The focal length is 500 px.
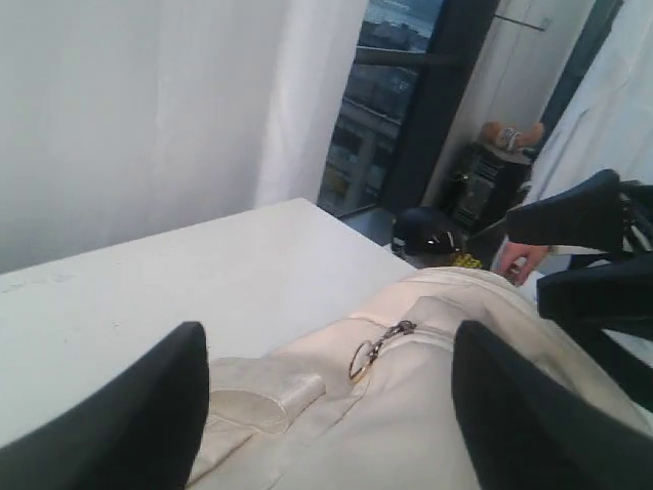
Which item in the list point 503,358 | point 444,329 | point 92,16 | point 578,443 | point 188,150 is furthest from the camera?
point 188,150

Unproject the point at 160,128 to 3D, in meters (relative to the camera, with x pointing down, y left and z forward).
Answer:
(-0.159, 0.227, 0.686)

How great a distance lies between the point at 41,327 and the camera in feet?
1.712

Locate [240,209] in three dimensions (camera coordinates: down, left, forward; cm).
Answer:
(-6.4, 15.6, 90.9)

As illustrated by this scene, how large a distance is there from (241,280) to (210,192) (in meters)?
0.220

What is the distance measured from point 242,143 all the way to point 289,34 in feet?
0.604

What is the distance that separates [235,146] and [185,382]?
29.20 inches

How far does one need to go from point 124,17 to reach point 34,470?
2.003ft

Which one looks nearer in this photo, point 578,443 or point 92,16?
point 578,443

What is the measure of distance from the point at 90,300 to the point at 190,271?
0.128m

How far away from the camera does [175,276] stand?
648 millimetres

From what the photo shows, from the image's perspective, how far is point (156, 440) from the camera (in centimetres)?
8.8

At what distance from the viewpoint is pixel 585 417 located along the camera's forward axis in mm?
79

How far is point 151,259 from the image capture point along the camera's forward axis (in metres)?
0.670

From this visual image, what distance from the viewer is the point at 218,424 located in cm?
33.2

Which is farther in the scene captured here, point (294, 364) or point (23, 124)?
point (23, 124)

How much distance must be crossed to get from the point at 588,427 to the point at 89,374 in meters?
0.487

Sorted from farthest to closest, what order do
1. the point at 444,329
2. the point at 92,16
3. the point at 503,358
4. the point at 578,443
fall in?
the point at 92,16 → the point at 444,329 → the point at 503,358 → the point at 578,443

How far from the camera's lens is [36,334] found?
0.511 metres

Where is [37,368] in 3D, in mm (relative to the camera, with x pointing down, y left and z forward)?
(113, 266, 473)

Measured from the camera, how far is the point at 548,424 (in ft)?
0.251

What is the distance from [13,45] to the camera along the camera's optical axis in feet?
1.668

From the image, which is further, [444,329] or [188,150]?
[188,150]
